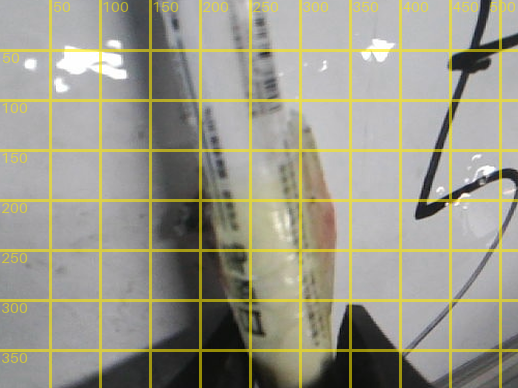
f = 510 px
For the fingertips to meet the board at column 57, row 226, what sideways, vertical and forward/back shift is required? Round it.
It's 0.04 m left, 0.04 m up and 0.01 m back.
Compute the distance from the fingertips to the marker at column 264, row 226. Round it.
0.04 m away.
